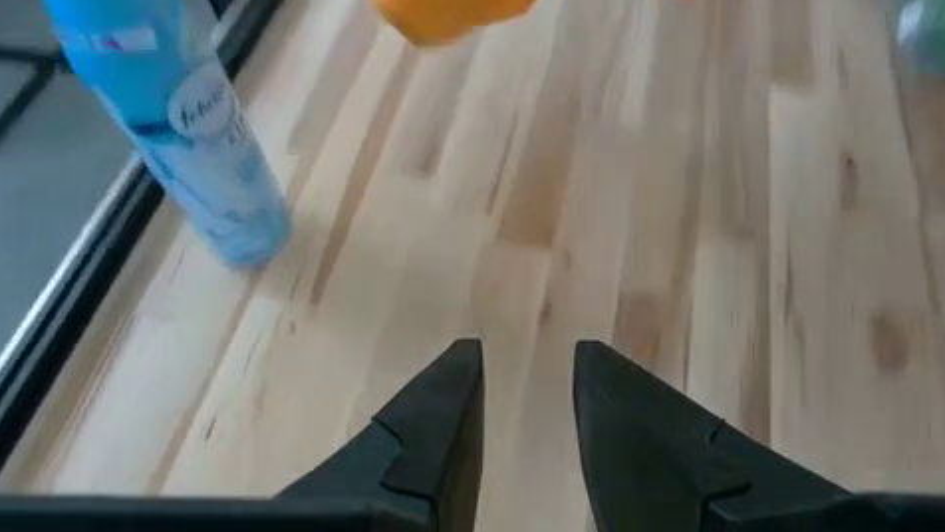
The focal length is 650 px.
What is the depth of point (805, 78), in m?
0.476
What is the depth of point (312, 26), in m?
0.548
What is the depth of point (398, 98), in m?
0.493
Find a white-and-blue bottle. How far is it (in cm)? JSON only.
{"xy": [139, 56], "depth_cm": 27.9}
